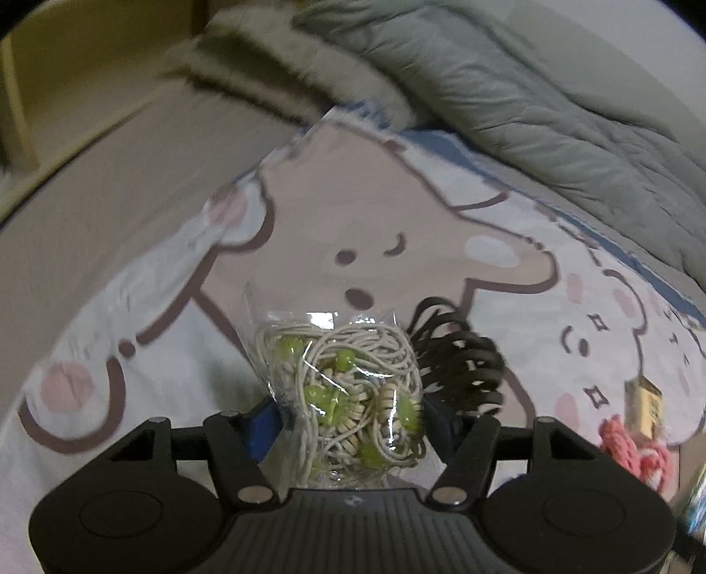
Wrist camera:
Between the surface at (x=318, y=183) and the surface at (x=351, y=532), the lens is nearest to the surface at (x=351, y=532).
The distance between the camera and the surface at (x=188, y=210) comes out to 30.8 centimeters.
The distance between the camera and the surface at (x=537, y=288) comes out to 31.3 centimeters.
The distance between the camera and the surface at (x=196, y=333) comes out to 21.9 centimeters.
The distance between the camera and the surface at (x=463, y=82) comes out to 41.1 centimeters.
By my estimate, the surface at (x=301, y=441) is 11.9 centimeters from the camera.
